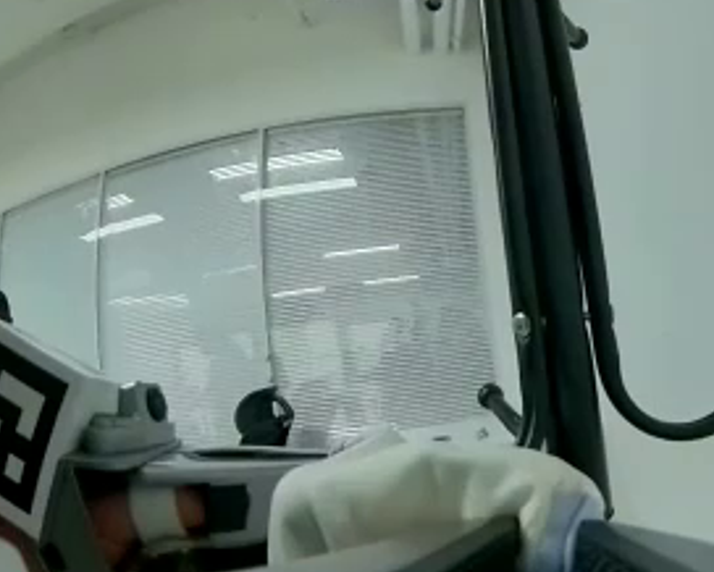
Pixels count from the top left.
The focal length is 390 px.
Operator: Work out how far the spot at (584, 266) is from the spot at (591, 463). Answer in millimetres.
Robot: 101
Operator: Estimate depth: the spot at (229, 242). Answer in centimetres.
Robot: 228.9
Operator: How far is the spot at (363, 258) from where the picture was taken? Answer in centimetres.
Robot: 207.1
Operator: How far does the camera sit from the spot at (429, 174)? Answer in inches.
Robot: 80.9
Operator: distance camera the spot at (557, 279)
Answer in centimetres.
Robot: 17.6
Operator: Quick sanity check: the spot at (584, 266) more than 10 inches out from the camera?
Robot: no
